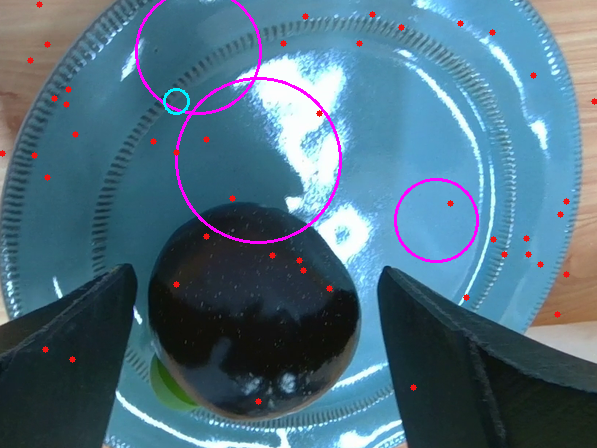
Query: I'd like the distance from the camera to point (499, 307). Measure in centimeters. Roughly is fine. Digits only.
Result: 22
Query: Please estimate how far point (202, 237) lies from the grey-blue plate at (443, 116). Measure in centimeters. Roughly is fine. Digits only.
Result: 11
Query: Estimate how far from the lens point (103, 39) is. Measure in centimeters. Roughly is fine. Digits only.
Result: 12
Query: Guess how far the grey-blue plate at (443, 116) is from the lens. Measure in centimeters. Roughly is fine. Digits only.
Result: 18
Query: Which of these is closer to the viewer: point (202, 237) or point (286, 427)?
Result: point (202, 237)
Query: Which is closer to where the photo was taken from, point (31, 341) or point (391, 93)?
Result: point (31, 341)
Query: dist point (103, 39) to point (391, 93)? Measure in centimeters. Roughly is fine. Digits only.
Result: 10
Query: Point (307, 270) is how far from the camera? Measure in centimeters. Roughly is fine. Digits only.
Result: 13
